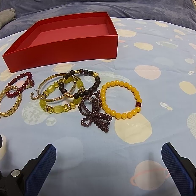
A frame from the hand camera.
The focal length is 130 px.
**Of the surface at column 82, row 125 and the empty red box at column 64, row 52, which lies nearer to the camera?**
surface at column 82, row 125

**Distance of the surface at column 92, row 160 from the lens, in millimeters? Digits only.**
128

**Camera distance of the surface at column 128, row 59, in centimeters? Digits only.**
24.8

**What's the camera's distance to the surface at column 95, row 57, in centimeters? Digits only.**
24.4

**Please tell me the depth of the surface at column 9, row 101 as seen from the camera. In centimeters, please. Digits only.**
19.2

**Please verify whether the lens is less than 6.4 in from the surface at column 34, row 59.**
no

